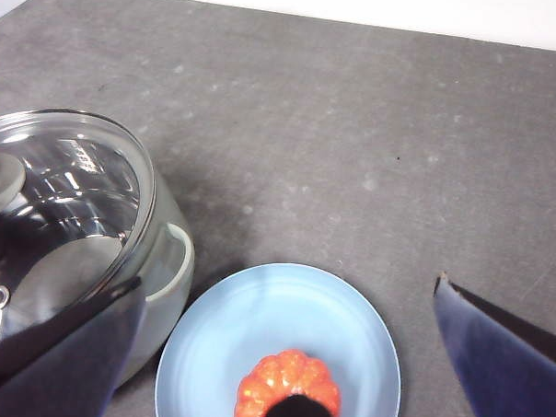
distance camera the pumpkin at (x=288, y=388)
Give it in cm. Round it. In this image, the depth of the pumpkin at (x=288, y=388) is roughly 30 cm.
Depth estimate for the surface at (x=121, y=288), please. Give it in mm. The surface at (x=121, y=288) sits 114 mm from the camera.
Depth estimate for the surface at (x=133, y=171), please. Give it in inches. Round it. The surface at (x=133, y=171) appears at a camera distance of 14 in.
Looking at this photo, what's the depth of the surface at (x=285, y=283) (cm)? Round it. The z-distance from the camera to the surface at (x=285, y=283) is 40 cm.
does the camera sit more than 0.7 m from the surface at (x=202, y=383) no
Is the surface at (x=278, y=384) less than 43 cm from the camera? yes
